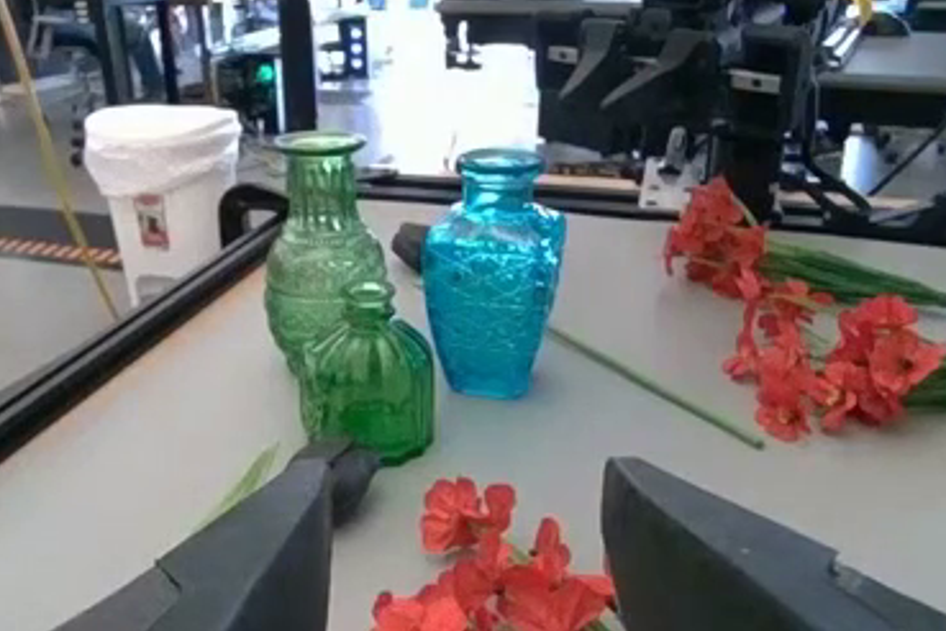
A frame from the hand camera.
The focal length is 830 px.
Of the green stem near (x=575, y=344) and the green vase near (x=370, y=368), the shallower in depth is the green vase.
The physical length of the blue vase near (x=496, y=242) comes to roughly 13.3cm.
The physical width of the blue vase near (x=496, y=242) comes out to 7.0cm.
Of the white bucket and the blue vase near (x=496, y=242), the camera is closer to the blue vase.
